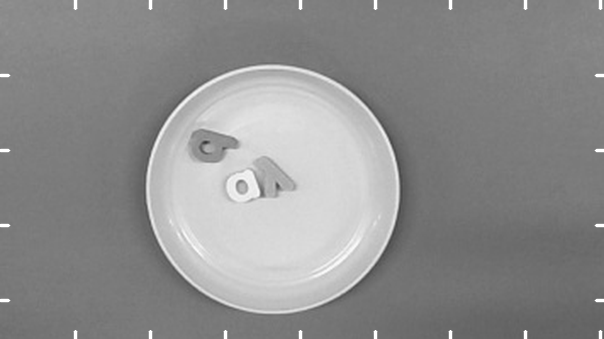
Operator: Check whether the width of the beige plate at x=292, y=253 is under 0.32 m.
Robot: yes
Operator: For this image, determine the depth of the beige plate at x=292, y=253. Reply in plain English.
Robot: Close to 0.545 m.
